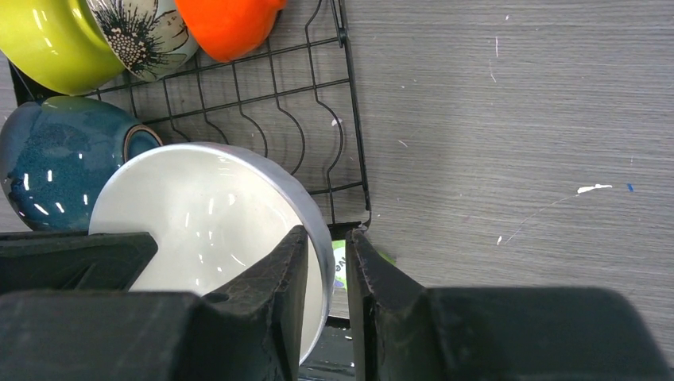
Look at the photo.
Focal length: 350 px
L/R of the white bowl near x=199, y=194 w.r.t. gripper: left
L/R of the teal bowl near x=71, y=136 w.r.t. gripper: left
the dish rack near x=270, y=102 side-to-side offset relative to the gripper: left 5.6 centimeters
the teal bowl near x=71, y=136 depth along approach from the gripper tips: 10.1 centimeters
